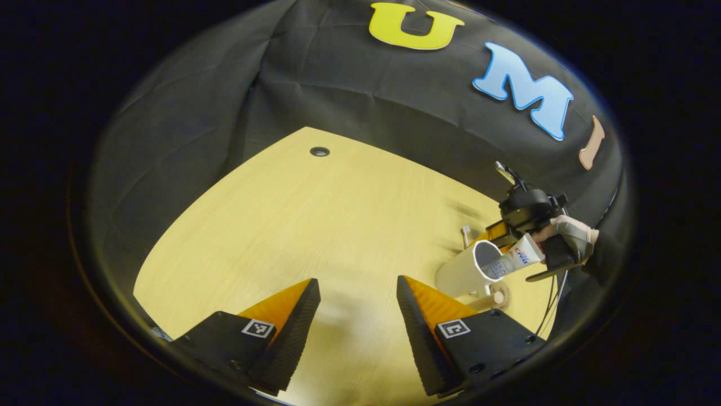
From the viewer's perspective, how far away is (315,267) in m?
0.251

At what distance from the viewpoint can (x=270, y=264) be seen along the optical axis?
0.233m

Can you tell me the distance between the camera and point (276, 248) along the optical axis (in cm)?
25.4

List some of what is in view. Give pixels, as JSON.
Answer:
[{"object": "round tan coaster", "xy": [503, 288]}, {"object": "toothpaste tube", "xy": [521, 256]}, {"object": "white cup", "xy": [464, 273]}]

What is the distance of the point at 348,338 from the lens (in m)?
0.182

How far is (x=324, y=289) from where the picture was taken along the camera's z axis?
0.230m

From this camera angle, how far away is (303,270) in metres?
0.242
